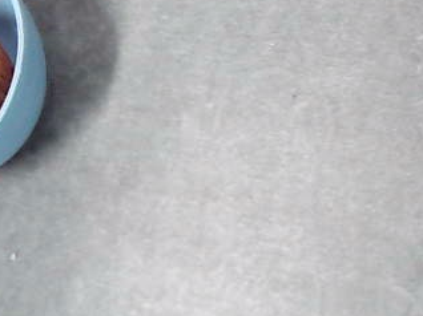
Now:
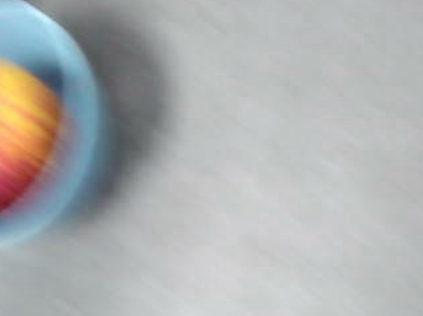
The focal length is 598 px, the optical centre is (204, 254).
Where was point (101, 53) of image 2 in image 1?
out of view
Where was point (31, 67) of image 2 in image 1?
out of view
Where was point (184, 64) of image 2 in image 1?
[128, 9]
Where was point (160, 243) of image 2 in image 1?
[107, 190]
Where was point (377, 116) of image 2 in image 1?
[319, 58]
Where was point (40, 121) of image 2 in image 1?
out of view
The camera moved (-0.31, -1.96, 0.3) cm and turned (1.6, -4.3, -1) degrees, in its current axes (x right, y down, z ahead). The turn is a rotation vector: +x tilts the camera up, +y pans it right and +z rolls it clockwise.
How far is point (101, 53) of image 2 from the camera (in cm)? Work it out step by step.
Same point in image 1: out of view, so can't triangulate
Depth ≈ 34.0 cm
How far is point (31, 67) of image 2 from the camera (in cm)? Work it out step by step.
Same point in image 1: out of view, so can't triangulate
Depth ≈ 33.7 cm
